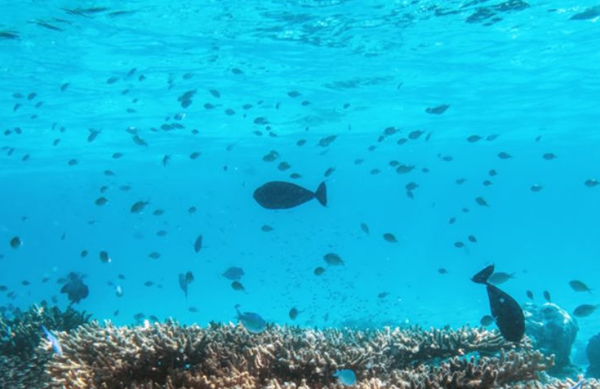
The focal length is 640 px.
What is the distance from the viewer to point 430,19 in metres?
23.3

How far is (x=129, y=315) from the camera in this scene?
74.0 metres

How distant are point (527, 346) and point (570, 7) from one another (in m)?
18.5

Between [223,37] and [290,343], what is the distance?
19.8 meters

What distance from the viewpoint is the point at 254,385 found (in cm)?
543

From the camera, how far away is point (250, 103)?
36348 millimetres

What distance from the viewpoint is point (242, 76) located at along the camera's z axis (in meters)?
30.4

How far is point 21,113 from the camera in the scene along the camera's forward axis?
35030 millimetres

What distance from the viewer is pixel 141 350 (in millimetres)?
6076

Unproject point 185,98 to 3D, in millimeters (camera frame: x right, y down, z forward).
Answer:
(-3035, -2554, 17543)

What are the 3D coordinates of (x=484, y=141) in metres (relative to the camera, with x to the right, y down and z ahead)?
(19.83, -5.56, 67.27)

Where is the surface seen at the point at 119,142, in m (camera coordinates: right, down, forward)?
(-12.88, -3.64, 47.05)

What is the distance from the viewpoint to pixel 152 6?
2109 centimetres

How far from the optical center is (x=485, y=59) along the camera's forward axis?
2891cm

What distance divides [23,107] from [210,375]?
3156 centimetres

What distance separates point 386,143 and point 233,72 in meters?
42.0

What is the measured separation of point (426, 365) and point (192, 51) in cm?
2149

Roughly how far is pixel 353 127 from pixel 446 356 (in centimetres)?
4071
